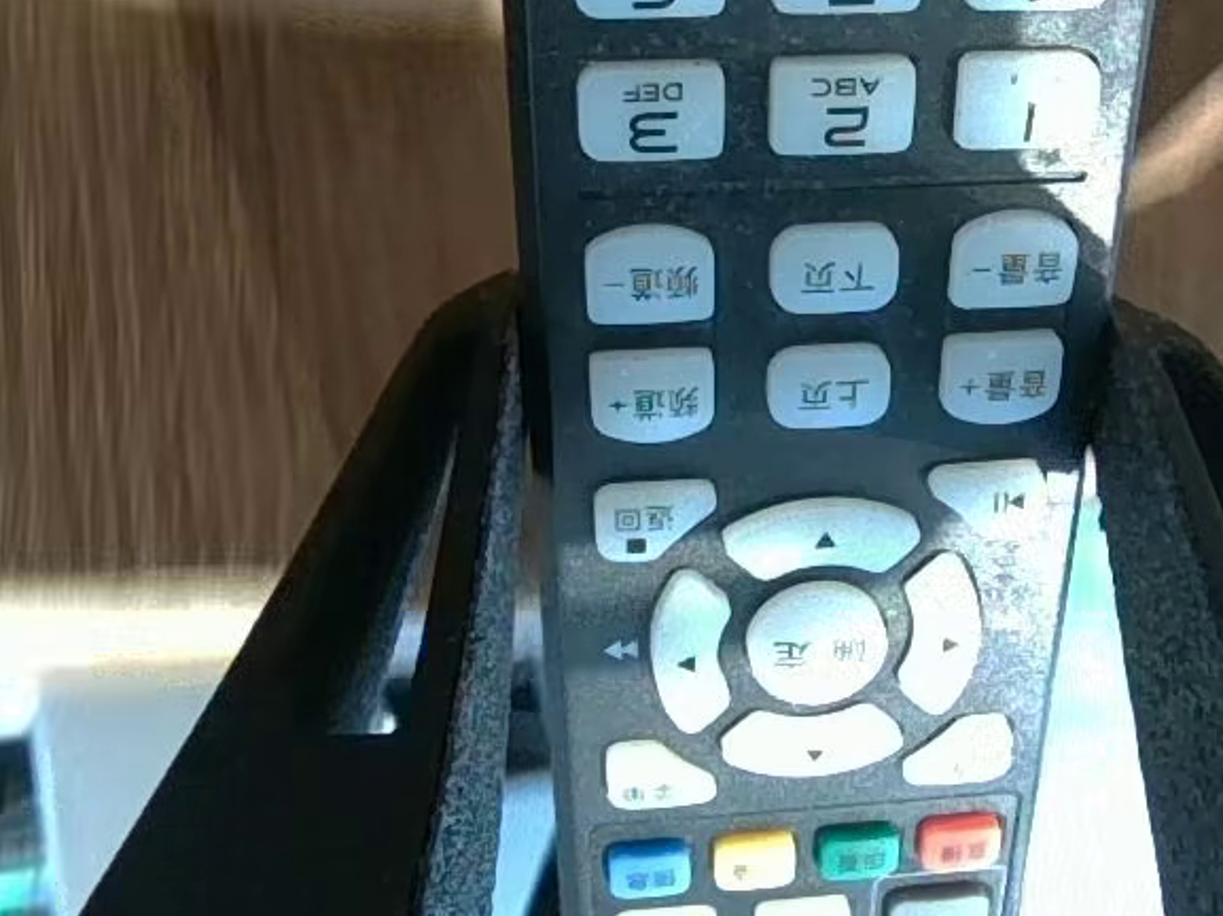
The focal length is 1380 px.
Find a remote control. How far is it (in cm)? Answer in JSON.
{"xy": [829, 145], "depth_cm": 11.7}
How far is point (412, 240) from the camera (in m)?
0.21
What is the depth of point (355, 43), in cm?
22.8
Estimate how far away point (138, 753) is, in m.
0.20
